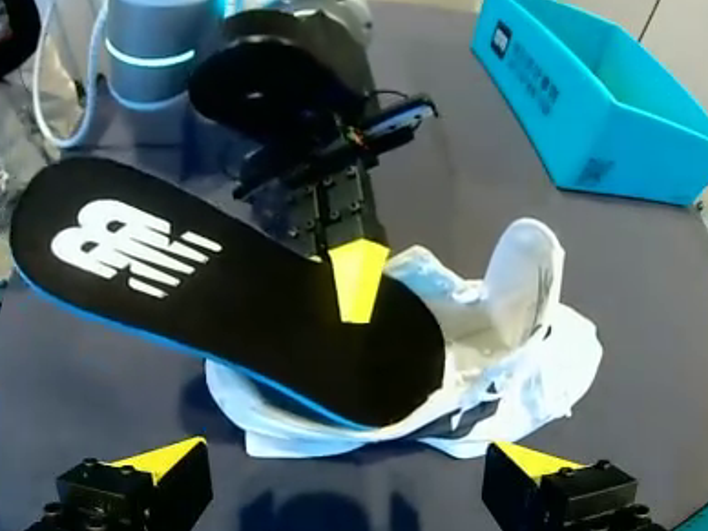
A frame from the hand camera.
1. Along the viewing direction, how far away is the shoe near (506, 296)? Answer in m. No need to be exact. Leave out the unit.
0.20
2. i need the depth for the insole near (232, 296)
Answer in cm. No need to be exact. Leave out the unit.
14
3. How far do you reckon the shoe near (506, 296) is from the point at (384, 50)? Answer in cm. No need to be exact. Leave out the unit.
52
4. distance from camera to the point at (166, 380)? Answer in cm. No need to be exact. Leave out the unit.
27
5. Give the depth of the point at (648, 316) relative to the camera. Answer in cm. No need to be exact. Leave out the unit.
33
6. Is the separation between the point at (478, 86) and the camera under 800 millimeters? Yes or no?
yes
